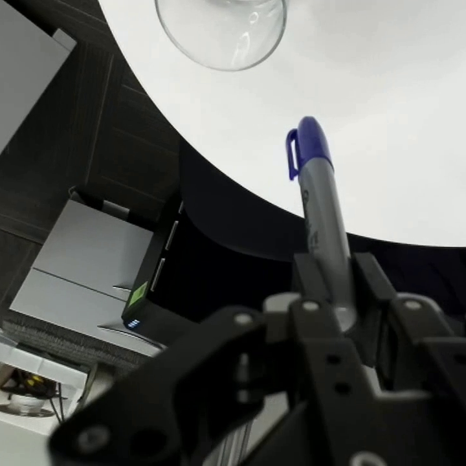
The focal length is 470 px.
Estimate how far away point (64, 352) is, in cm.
169.8
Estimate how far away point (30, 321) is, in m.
1.650
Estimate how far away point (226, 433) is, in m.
0.114
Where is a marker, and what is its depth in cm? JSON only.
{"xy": [309, 166], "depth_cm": 20.3}
